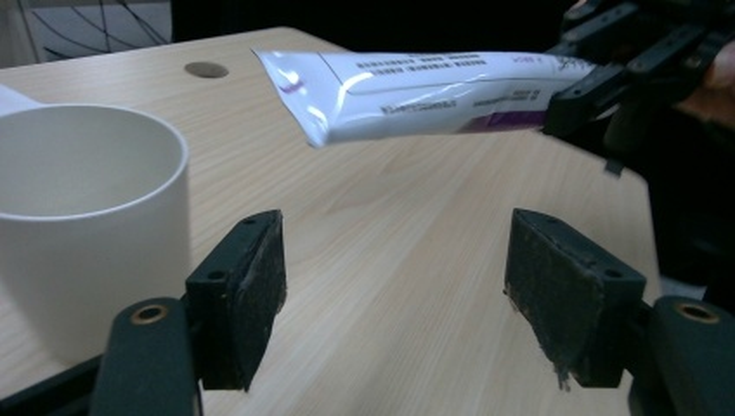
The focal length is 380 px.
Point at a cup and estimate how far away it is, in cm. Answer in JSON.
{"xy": [96, 253], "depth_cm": 12.8}
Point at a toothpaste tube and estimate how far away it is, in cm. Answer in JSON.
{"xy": [356, 96], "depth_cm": 12.2}
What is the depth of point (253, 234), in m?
0.082
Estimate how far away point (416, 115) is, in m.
0.133
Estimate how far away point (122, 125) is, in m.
0.169
